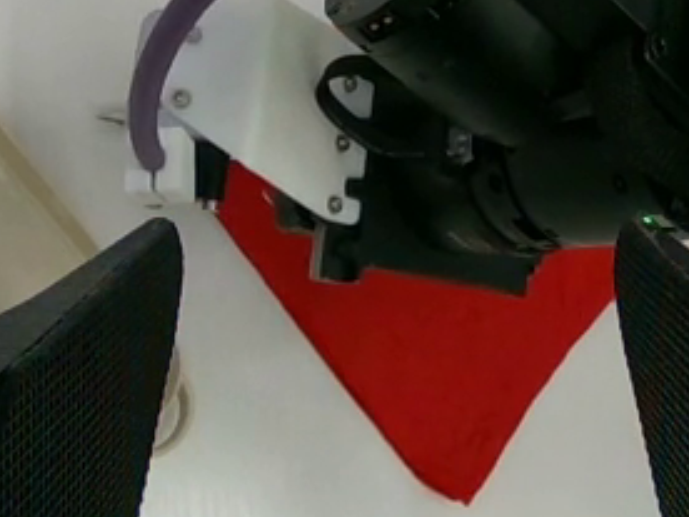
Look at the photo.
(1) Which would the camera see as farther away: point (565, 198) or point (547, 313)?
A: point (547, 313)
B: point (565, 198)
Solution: A: point (547, 313)
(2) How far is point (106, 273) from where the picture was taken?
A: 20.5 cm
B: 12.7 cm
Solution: B: 12.7 cm
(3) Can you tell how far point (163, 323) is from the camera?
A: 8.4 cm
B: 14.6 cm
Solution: B: 14.6 cm
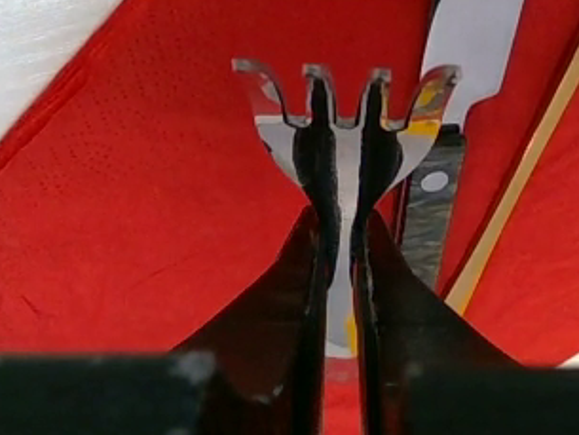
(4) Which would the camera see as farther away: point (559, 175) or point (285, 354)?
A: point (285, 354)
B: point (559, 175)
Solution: B: point (559, 175)
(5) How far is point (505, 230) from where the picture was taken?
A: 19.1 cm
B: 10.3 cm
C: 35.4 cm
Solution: A: 19.1 cm
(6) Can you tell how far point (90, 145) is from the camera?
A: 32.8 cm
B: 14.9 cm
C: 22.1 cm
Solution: B: 14.9 cm
